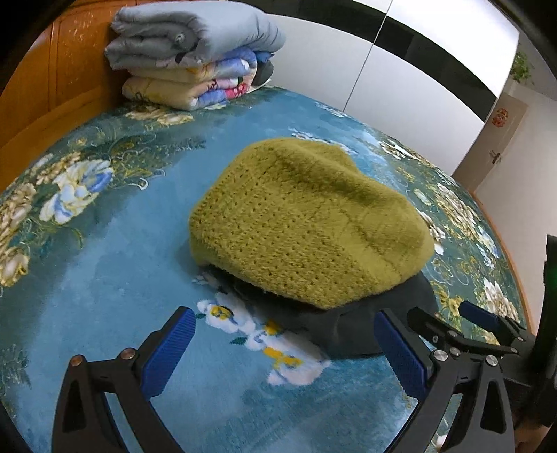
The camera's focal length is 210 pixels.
Is there a bed in view? Format: JSON
Answer: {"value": true}
How far off is point 153,250 from whoever took this picture (meters)? Format: JSON
Answer: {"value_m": 0.262}
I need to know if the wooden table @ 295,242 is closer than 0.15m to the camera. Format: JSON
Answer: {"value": null}
